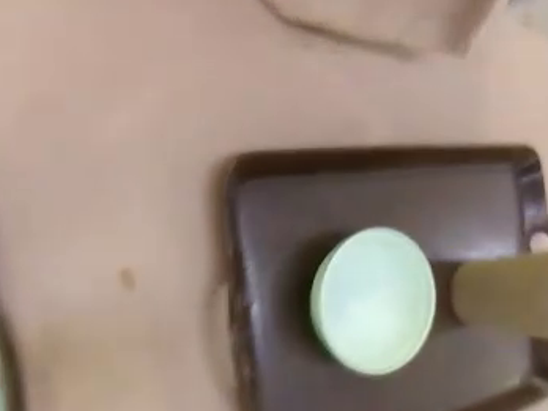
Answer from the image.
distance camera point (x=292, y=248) about 481 millimeters
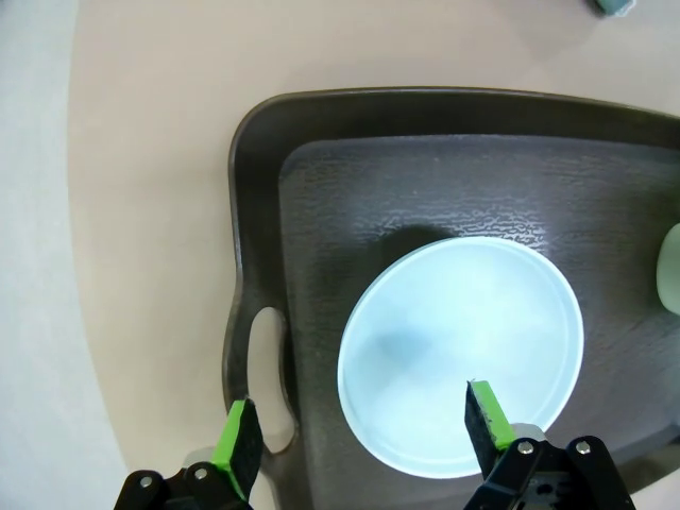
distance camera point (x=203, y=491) about 84 millimeters
